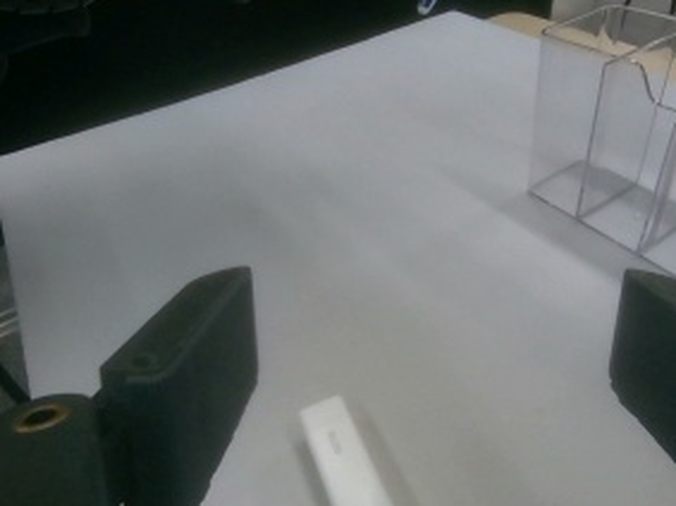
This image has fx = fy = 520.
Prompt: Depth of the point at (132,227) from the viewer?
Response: The point at (132,227) sits 35.9 centimeters from the camera.

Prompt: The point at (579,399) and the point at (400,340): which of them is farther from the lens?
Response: In this photo, of the point at (579,399) and the point at (400,340), the more distant one is the point at (400,340).

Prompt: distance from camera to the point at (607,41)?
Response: The picture puts the point at (607,41) at a depth of 28.1 centimeters.

